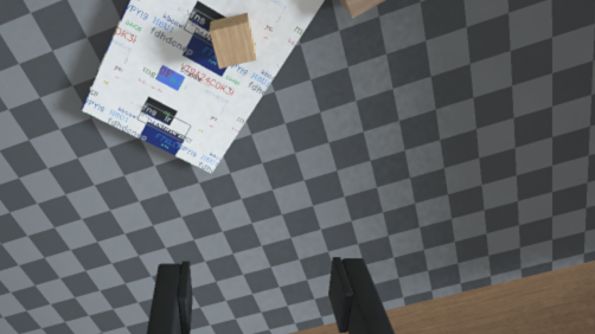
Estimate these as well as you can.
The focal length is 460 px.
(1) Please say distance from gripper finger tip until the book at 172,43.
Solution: Roughly 10.0 in.
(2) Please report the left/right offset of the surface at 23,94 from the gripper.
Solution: Left: 7.0 in.
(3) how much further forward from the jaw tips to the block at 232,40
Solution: Roughly 8.7 in.
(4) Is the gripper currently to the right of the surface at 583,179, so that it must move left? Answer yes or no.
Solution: No.
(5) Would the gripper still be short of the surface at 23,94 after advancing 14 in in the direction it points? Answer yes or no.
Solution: No.
